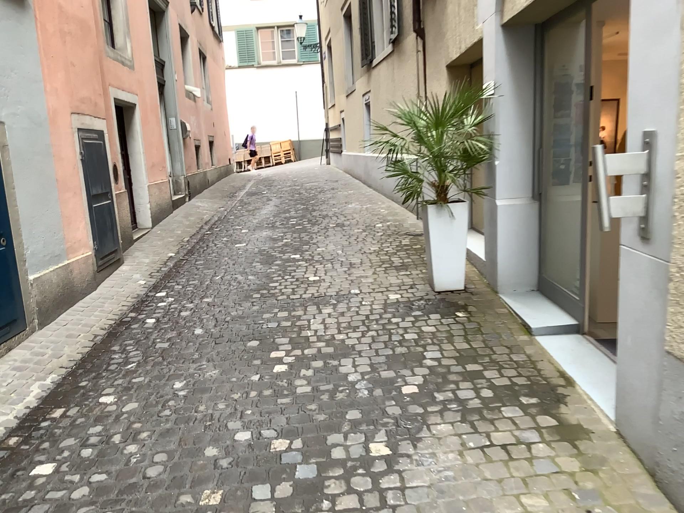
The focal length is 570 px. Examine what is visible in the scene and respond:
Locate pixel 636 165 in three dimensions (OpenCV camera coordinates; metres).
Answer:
(1.08, -0.33, 2.05)

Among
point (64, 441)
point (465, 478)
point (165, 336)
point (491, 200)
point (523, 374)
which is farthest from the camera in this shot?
point (491, 200)

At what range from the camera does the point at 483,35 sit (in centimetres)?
420

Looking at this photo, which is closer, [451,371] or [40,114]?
[451,371]

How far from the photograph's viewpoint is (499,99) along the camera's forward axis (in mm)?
4133

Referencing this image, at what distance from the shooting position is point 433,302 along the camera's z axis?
14.1 ft

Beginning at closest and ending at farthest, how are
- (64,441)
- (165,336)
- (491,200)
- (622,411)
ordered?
(622,411) < (64,441) < (165,336) < (491,200)

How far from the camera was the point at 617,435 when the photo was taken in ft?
8.02

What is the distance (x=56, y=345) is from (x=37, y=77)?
1931mm

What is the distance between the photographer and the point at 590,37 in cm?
392

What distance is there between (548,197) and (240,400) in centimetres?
276

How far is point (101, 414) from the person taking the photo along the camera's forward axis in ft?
9.70

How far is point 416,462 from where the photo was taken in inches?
92.7

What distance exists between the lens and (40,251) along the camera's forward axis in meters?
4.00

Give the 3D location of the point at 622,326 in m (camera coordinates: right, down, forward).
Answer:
(1.18, 0.29, 2.35)

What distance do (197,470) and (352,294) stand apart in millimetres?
2390

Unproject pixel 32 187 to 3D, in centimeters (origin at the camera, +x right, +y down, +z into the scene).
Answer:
(-212, -49, 398)

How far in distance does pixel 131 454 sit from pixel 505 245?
2934 millimetres

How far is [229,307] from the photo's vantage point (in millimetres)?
4492

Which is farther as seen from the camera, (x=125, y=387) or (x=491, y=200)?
(x=491, y=200)

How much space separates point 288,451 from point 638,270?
161 centimetres

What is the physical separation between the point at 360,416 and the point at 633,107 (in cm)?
177

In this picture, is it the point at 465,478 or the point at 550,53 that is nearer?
the point at 465,478
